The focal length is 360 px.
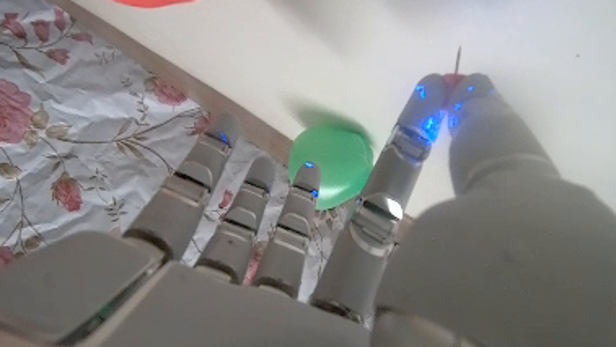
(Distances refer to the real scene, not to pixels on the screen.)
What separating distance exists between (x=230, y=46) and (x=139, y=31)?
12.0 centimetres

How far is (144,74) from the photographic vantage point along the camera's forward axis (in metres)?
0.52

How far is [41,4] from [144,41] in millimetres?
197

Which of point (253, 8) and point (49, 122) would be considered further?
point (49, 122)

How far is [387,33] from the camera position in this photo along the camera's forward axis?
0.647ft

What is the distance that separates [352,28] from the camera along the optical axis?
20.6cm

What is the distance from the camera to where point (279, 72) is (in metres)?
0.29

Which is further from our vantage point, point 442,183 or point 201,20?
point 442,183

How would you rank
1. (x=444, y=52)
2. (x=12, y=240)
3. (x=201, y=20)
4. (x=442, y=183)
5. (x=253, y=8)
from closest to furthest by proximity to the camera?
(x=444, y=52)
(x=253, y=8)
(x=201, y=20)
(x=442, y=183)
(x=12, y=240)

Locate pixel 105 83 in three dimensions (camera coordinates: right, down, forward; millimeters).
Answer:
(-272, -109, 494)

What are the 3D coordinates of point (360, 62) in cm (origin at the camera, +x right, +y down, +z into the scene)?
(3.3, -6.2, 23.2)

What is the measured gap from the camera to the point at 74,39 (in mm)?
476

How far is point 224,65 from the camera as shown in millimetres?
335

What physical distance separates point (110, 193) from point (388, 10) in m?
0.45

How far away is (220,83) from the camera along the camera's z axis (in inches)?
14.80

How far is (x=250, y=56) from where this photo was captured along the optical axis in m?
0.29

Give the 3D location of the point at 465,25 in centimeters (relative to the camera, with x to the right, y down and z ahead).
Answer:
(7.0, -6.0, 16.9)

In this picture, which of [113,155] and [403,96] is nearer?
[403,96]

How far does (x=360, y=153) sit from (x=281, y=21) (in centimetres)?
12.5

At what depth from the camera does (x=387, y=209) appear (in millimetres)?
121

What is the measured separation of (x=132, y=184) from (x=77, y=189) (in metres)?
0.07

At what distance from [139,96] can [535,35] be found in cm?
49.0

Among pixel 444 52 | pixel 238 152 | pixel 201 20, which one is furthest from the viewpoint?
pixel 238 152
